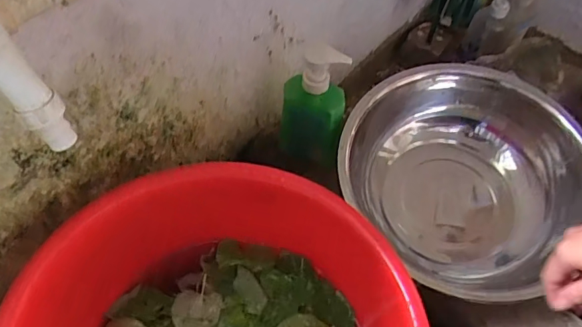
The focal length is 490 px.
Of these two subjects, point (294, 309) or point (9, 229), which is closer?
point (9, 229)

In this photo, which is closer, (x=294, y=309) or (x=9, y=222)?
(x=9, y=222)

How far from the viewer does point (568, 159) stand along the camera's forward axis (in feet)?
2.219

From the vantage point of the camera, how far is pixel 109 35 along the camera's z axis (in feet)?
1.373

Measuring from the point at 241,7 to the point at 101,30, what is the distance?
0.600 ft

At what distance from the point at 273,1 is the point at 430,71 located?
0.263m

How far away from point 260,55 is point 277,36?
0.115ft

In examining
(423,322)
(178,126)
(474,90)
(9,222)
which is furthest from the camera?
(474,90)

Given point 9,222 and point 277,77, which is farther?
point 277,77

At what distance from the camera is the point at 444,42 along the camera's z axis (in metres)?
1.034

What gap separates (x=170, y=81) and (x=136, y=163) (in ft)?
0.359

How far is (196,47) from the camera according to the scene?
1.712 feet

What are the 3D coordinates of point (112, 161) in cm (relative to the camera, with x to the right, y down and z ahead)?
(-19.4, -0.3, 52.9)

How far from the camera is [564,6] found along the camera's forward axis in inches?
38.92

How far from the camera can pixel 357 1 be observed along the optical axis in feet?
2.650

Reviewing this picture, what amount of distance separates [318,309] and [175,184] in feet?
0.687

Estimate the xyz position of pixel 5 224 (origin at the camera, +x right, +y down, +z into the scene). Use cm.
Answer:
(-26.9, 5.8, 46.0)

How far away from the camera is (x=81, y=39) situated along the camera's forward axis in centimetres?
40.0

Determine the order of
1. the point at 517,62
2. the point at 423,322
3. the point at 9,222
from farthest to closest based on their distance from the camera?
1. the point at 517,62
2. the point at 9,222
3. the point at 423,322

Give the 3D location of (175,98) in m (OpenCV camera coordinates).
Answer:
(-0.132, -0.074, 0.554)

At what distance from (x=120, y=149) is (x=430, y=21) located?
2.243 feet

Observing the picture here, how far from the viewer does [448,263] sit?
0.676 m

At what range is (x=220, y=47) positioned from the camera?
56.3cm
